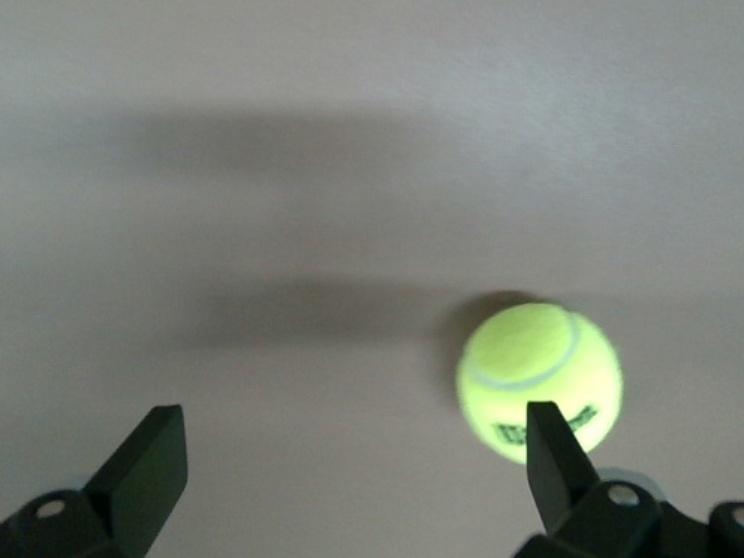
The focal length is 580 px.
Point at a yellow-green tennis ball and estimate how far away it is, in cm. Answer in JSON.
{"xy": [535, 350], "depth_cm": 23.3}
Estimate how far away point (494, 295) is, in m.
0.28
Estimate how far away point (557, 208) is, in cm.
27.5
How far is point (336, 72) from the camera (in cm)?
26.8
